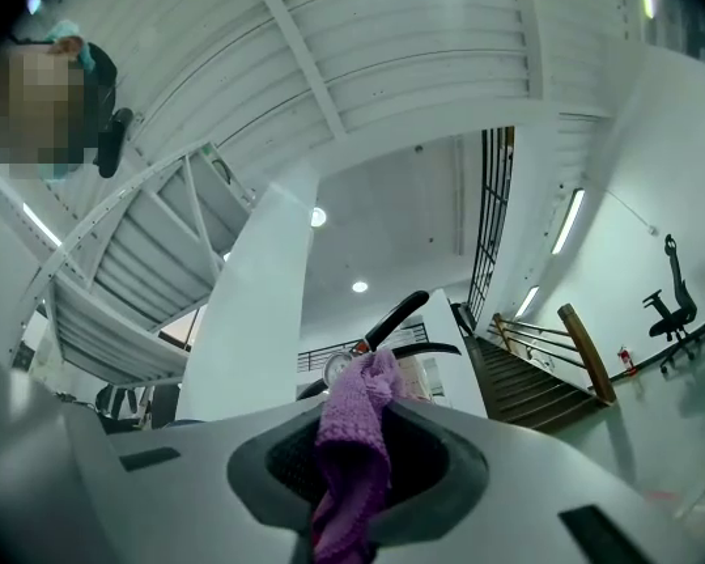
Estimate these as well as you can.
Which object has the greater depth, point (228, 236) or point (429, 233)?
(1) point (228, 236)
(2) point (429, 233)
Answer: (2)
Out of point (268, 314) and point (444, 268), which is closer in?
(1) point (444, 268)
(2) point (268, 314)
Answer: (2)
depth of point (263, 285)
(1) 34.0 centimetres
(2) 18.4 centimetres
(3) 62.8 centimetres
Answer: (3)
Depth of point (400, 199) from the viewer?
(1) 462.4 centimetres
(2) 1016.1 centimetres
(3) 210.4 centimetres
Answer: (1)
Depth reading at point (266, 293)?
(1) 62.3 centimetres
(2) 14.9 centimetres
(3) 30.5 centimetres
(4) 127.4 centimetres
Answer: (1)
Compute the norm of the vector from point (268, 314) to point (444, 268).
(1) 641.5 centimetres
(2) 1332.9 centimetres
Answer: (1)
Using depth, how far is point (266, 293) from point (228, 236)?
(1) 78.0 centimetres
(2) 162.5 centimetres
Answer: (1)
